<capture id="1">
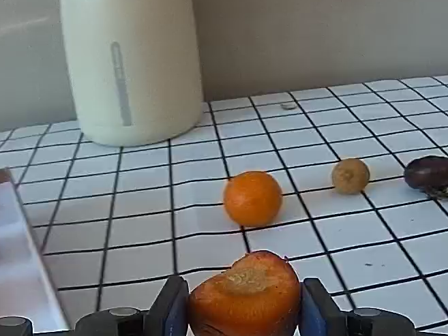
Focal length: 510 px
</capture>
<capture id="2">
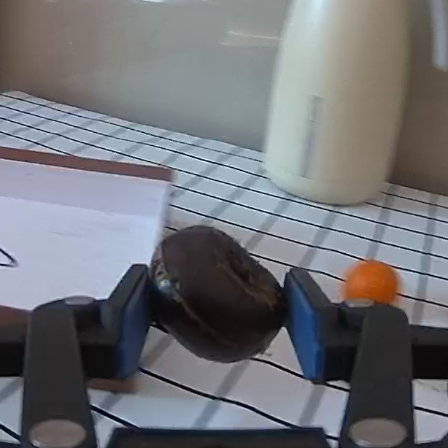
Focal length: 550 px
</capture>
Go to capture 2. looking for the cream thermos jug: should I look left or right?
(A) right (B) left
A
